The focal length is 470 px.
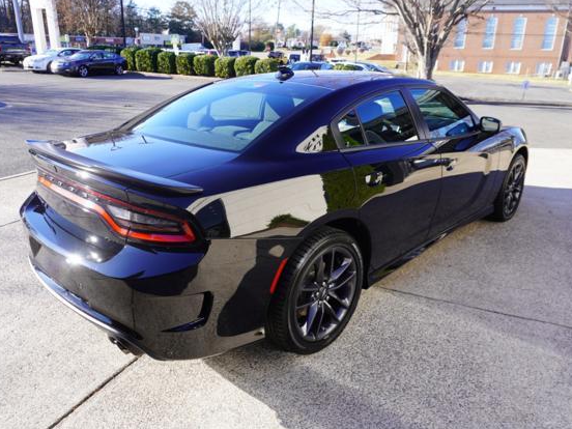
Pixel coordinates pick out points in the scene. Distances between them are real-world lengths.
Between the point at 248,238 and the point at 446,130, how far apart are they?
2.28 m

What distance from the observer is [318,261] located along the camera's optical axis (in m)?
2.64

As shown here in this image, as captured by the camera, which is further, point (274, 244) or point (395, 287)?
point (395, 287)

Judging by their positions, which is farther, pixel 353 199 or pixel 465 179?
pixel 465 179

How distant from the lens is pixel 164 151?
2.60 m

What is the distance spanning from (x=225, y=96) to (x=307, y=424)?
218 cm

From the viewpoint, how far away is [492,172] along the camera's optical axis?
4.41 m

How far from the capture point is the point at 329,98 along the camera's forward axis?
115 inches

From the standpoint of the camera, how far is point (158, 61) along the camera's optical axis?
2999 centimetres

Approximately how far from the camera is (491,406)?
2.41 meters

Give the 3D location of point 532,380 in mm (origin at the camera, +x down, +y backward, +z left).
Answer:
(929, -2614, -1374)

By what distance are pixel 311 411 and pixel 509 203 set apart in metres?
3.72

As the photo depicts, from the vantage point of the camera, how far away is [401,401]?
2.43 metres

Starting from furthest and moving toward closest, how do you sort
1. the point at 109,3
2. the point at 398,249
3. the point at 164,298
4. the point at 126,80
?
1. the point at 109,3
2. the point at 126,80
3. the point at 398,249
4. the point at 164,298

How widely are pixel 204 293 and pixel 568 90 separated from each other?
35984 millimetres

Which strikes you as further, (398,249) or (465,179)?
(465,179)

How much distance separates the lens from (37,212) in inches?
106

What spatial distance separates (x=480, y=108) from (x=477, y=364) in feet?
61.2

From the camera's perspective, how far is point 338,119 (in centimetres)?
288

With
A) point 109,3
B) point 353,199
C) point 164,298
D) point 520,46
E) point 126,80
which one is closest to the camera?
point 164,298

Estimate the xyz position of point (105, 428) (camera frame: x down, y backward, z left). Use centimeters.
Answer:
(102, -223, 86)

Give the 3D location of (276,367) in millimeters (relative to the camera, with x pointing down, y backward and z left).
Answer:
(876, -2687, 57)

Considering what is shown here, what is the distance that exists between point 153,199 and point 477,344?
2.17 metres
